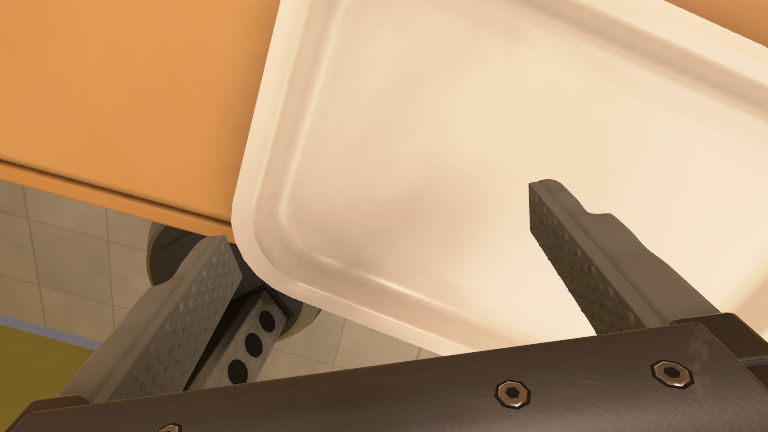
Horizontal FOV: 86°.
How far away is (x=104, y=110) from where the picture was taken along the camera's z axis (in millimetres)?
291

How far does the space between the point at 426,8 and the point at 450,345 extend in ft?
0.750

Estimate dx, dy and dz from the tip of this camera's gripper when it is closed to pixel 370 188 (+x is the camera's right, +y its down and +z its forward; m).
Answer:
(-0.007, -0.025, 0.134)

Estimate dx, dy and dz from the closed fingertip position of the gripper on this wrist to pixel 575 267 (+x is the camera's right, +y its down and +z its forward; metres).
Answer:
(0.053, 0.008, -0.044)

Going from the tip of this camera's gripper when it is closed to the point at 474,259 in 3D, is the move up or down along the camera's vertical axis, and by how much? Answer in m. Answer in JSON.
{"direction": "down", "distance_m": 0.026}

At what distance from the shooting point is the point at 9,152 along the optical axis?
31.4cm

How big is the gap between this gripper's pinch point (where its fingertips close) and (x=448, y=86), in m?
0.138

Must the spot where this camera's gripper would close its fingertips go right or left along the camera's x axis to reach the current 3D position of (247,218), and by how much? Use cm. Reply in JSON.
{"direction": "left", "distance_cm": 9.1}

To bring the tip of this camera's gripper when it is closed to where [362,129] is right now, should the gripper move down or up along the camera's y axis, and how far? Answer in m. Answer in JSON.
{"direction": "up", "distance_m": 0.063}

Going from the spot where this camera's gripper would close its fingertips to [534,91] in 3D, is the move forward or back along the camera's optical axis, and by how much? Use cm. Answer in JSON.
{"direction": "forward", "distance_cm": 9.5}

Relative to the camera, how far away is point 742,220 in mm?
266

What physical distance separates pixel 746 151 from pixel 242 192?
1.032 ft

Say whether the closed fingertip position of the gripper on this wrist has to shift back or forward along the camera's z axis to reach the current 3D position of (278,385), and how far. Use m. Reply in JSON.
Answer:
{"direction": "back", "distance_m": 0.088}

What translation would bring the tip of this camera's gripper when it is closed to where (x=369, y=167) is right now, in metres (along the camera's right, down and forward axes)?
(-0.007, -0.039, 0.127)

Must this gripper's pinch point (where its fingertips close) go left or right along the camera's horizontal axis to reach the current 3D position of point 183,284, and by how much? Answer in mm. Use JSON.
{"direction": "left", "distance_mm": 59}

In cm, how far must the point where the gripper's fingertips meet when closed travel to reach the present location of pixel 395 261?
15.9

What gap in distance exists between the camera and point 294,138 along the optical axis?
0.892 feet

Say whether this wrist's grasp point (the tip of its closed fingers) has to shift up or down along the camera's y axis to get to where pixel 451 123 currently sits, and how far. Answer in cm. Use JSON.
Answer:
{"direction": "up", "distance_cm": 6.5}

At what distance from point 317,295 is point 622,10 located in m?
0.251

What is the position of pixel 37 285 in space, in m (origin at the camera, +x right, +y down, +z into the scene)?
(-1.366, 0.274, 1.618)
